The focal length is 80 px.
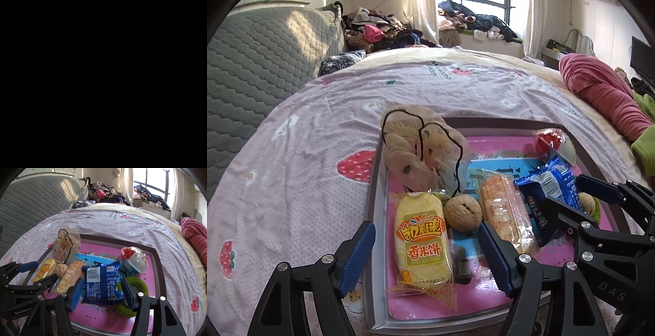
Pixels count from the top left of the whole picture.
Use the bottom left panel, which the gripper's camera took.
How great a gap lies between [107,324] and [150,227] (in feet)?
1.56

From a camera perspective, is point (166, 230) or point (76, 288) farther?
point (166, 230)

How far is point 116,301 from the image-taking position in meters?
0.11

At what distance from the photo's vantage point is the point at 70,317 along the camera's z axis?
106mm

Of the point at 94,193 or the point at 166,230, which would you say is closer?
the point at 166,230

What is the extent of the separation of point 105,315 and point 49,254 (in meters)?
0.21

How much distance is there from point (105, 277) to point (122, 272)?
0.07 m

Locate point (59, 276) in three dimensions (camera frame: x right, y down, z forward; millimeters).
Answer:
(-91, 37, 147)

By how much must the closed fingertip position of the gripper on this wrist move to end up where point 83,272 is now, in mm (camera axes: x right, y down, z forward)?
(-37, -11, 14)

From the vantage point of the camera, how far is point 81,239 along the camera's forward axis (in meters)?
0.25

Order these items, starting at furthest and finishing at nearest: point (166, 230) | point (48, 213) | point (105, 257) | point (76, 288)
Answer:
1. point (48, 213)
2. point (166, 230)
3. point (105, 257)
4. point (76, 288)

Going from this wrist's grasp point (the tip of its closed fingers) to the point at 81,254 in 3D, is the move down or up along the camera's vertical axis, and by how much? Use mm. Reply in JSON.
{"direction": "up", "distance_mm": 49}

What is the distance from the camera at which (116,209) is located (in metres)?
0.74

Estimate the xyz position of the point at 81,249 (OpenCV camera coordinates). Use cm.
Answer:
(-6.5, -2.5, 23.1)

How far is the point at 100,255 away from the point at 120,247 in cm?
6.4

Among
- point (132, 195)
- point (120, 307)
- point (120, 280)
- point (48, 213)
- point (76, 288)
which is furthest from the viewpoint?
point (132, 195)

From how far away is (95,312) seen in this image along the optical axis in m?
0.12

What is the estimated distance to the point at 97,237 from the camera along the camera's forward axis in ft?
0.78

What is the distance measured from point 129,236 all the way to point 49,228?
16.53 inches

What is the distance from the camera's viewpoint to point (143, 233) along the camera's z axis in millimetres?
296

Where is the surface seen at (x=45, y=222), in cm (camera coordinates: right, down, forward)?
(-41.4, -26.3, 41.9)

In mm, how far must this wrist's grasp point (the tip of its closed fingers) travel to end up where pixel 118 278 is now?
52

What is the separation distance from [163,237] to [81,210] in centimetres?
64.6

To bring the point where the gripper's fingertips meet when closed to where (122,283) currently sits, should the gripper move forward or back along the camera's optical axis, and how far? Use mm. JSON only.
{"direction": "back", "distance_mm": 26}

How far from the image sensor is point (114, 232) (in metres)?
0.30

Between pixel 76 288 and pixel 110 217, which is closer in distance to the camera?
pixel 76 288

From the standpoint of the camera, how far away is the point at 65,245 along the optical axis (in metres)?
0.19
